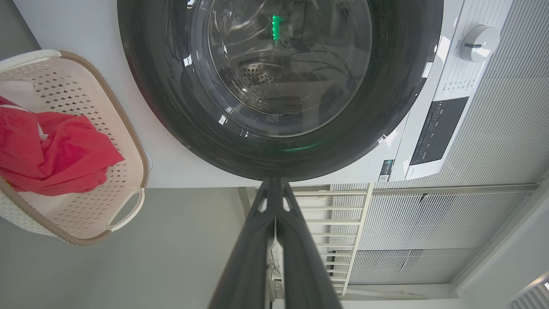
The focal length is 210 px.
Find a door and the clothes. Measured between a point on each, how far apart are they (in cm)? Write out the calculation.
Door: pixel (171, 111), depth ≈ 36.9 cm
Clothes: pixel (55, 159), depth ≈ 30.4 cm
Offset across the image ≈ 17.1 cm
Depth offset = 36.9 - 30.4 = 6.5 cm
Distance = √(offset across the image² + depth offset²) = √(17.1² + 6.5²) = 18.3 cm
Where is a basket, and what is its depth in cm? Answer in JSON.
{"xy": [128, 128], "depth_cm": 42.6}
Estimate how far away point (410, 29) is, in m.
0.29
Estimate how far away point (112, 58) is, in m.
0.36
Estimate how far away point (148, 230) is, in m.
0.65
